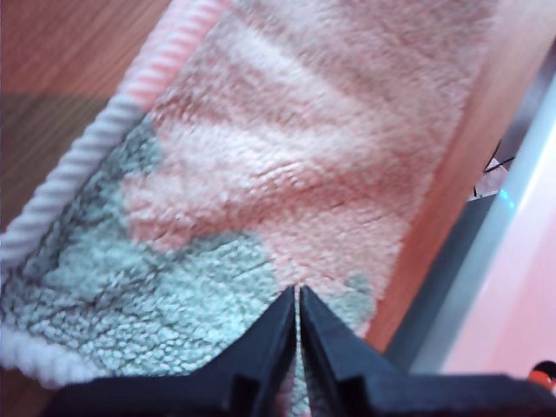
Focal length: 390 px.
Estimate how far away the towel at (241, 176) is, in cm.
17.1
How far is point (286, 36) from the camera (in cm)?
17.0
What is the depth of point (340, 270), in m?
0.179
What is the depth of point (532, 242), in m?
0.224
